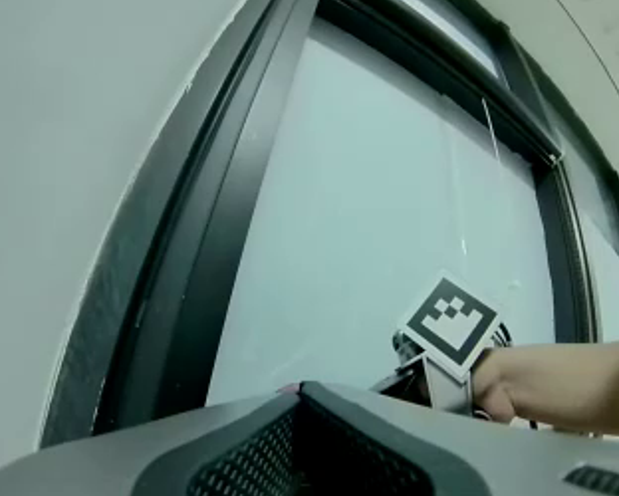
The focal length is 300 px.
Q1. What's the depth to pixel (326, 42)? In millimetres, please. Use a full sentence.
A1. Pixel (326, 42) is at a depth of 507 mm.

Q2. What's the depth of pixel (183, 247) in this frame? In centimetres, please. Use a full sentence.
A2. From the viewpoint of this photo, pixel (183, 247) is 22 cm away.

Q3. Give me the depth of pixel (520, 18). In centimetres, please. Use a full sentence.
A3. Looking through the camera, pixel (520, 18) is about 106 cm away.

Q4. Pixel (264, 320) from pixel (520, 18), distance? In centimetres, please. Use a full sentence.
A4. Going straight from pixel (264, 320) to pixel (520, 18) covers 175 cm.

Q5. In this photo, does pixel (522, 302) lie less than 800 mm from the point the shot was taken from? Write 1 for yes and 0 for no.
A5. 1

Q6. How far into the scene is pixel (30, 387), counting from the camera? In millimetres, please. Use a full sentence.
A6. Pixel (30, 387) lies at roughly 127 mm from the camera.

